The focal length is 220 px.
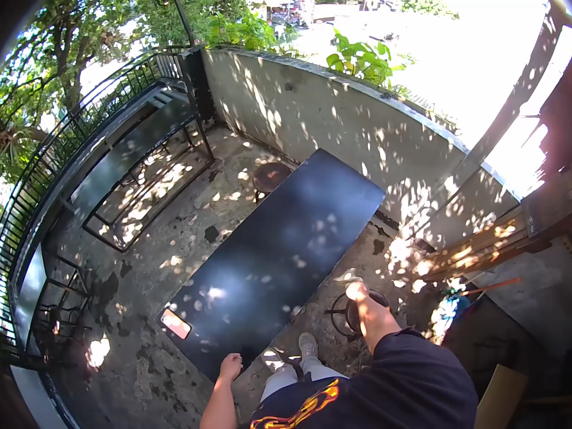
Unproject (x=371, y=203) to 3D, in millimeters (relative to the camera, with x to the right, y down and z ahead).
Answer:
(422, -56, 1041)

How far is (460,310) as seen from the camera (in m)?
1.213

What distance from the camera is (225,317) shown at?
83.4cm

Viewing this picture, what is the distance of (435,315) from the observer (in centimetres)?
130.2

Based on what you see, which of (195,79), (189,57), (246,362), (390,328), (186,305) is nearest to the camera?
(390,328)

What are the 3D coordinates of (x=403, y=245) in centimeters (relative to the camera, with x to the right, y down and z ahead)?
(92.1, 24.1, 155.2)

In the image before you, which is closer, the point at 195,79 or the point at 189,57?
the point at 189,57

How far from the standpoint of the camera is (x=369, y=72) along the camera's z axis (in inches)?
41.78

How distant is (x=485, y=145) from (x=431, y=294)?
48.60 inches

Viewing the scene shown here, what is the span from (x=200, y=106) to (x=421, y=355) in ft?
7.649

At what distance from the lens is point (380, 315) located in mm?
469

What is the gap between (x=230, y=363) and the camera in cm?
58.4

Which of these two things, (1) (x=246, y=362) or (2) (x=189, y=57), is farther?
(2) (x=189, y=57)

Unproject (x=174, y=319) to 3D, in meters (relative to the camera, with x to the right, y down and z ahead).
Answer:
(-0.488, 0.446, 0.782)

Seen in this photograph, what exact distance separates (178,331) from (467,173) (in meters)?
1.532

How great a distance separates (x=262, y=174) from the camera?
56.12 inches

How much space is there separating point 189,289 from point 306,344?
829mm

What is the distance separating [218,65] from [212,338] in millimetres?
1889

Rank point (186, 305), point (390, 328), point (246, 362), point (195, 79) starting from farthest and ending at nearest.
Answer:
1. point (195, 79)
2. point (186, 305)
3. point (246, 362)
4. point (390, 328)

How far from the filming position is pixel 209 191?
1868 millimetres

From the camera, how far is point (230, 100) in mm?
1773

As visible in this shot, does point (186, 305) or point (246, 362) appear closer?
point (246, 362)

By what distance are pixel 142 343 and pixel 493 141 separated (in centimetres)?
243.2
